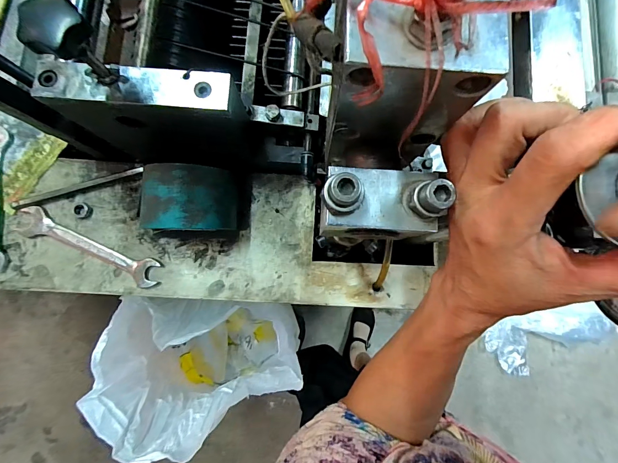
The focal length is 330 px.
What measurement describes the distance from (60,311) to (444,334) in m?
1.437

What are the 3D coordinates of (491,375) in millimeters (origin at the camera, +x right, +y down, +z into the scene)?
(740, 579, 1328)

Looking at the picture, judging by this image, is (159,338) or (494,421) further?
(494,421)

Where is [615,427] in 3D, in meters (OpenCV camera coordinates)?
(1.253, 0.798, 1.332)

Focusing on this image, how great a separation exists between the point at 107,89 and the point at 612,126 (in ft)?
1.005

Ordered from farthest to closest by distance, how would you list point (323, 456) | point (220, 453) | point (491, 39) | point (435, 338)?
point (220, 453)
point (323, 456)
point (435, 338)
point (491, 39)

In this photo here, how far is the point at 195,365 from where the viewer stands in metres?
0.952

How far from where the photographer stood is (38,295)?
3.911 feet

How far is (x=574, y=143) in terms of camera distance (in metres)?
0.123

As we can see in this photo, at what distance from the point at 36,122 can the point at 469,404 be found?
1.565 m

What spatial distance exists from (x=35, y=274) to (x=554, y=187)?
0.509 meters

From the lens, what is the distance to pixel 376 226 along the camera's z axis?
183mm

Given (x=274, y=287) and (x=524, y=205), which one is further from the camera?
(x=274, y=287)

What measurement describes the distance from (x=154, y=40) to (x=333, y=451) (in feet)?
1.272

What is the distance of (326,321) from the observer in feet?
4.282

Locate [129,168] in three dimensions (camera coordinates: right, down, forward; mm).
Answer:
(-219, -78, 404)

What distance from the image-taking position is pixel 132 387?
2.020ft

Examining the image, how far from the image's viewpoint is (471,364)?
1.321m

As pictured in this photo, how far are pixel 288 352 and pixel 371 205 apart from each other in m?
0.447

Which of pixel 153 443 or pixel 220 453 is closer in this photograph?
pixel 153 443

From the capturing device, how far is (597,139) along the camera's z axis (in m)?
0.120

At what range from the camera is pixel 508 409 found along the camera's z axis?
1326mm

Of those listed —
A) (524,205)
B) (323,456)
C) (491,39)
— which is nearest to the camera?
(491,39)
